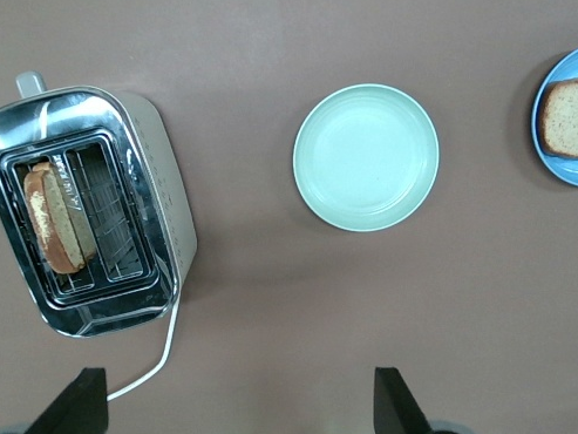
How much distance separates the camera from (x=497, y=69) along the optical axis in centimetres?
62.1

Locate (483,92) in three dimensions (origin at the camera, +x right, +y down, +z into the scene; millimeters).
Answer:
(266, -172, 627)

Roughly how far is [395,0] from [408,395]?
0.57 m

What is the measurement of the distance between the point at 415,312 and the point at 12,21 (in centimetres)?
68.4

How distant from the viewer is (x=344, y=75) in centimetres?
60.5

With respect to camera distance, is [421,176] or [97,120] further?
[421,176]

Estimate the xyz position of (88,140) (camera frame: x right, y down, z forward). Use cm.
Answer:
(-19.0, -7.3, 42.1)

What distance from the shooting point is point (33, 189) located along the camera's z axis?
38.8cm

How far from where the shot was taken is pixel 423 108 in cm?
62.5

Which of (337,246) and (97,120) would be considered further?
(337,246)

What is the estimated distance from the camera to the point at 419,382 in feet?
2.38

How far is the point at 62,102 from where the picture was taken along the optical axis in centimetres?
41.0

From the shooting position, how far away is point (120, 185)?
1.430 ft

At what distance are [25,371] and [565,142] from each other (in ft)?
2.77

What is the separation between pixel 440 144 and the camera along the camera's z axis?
0.64 m

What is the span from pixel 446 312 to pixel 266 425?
1.080 ft

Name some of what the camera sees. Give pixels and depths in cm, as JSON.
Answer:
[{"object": "toaster", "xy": [156, 188], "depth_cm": 45.2}, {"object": "pale green plate", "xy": [365, 157], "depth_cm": 62.8}]

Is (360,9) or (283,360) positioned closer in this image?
(360,9)
